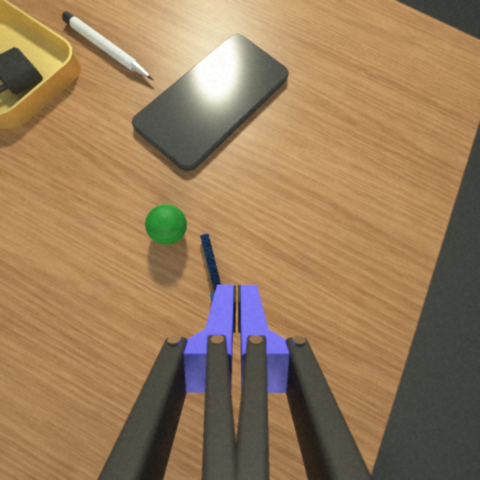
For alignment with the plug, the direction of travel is left.
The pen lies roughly 27.6cm from the fingertips.
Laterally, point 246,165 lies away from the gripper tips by 0.8cm right.
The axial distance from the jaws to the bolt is 7.0cm.
